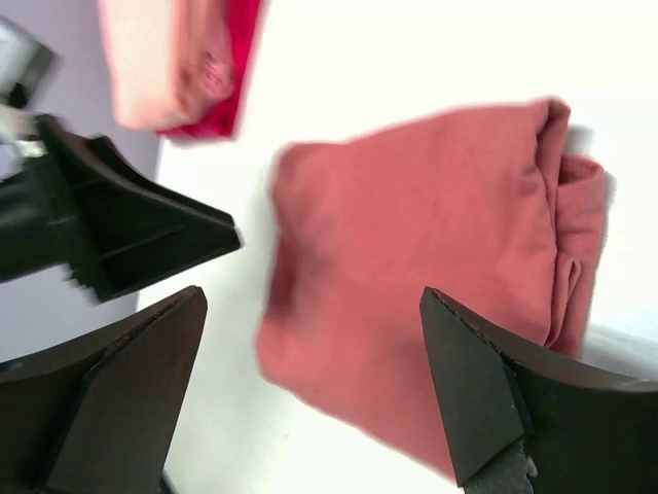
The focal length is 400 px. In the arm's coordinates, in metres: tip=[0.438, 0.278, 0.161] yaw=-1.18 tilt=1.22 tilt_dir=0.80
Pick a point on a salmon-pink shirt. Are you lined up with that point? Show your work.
Salmon-pink shirt: at (165, 62)
Spot straight below the gripper: (490, 304)
Gap right in the picture ≈ -0.304 m
Gap up in the picture ≈ 0.264 m
Picture right, in the arm's axes = (cos(yaw), sin(yaw)) = (cos(-1.18), sin(-1.18)) = (0.381, -0.925)
Picture up, in the arm's axes = (-sin(yaw), cos(yaw)) = (0.925, 0.381)
Move = gap right × picture right + gap up × picture up = -0.304 × (0.381, -0.925) + 0.264 × (0.925, 0.381) = (0.128, 0.382) m
Target = tip + move = (0.438, 0.278) + (0.128, 0.382) = (0.566, 0.660) m
Length of the move = √(0.128² + 0.382²) = 0.403 m
Lined up (within 0.02 m)? 0.403 ≥ 0.02, so no
